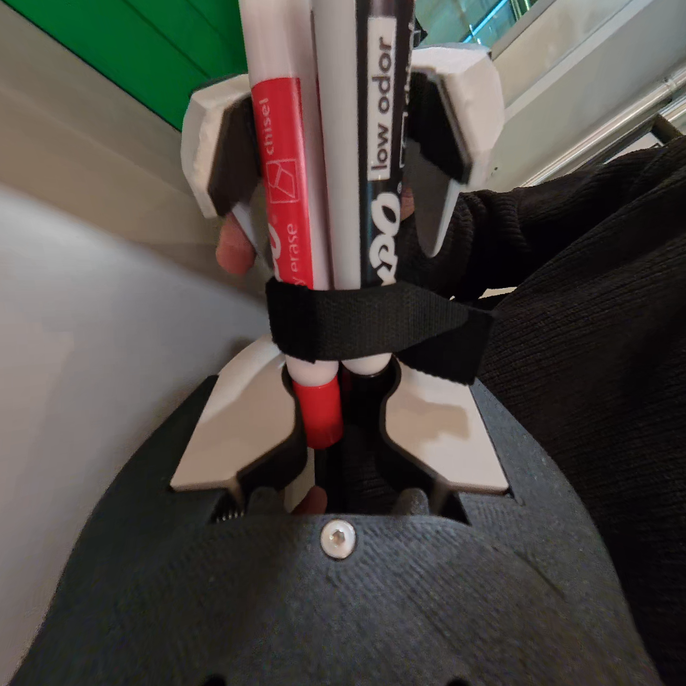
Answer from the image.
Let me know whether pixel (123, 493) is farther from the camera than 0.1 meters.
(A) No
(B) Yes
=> (A) No
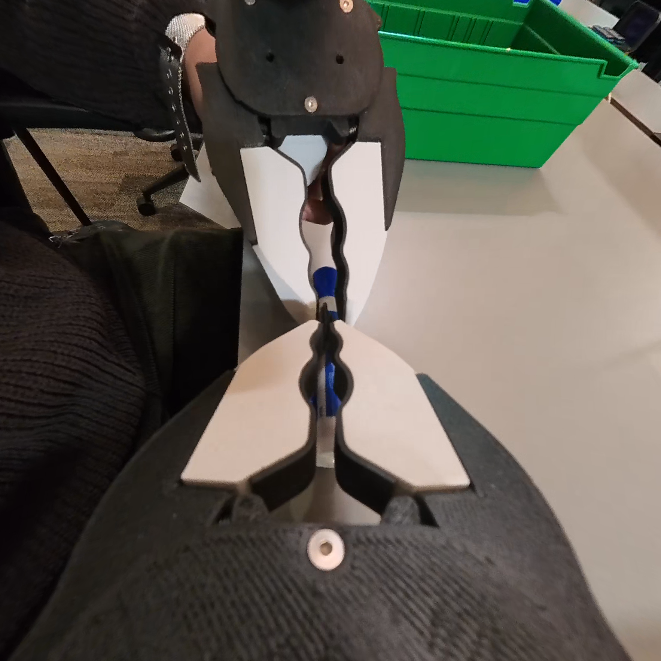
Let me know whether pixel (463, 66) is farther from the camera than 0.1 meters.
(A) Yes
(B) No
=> (A) Yes
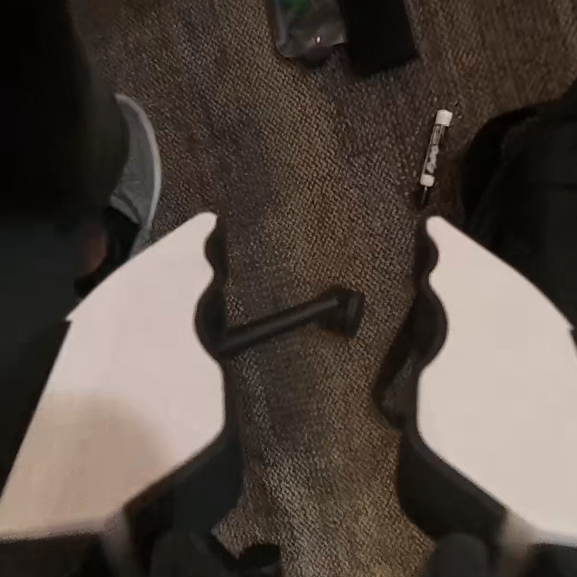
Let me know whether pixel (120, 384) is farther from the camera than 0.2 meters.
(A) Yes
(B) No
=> (B) No
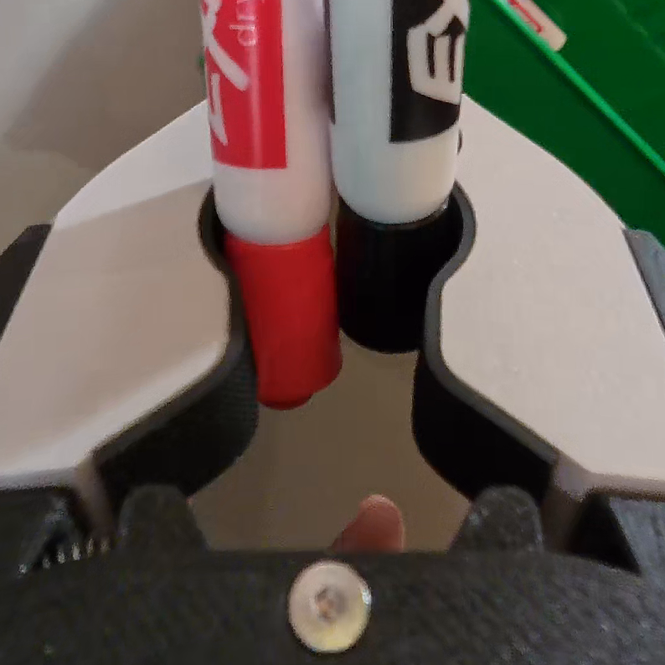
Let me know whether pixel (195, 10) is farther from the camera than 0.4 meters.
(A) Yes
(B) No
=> (B) No
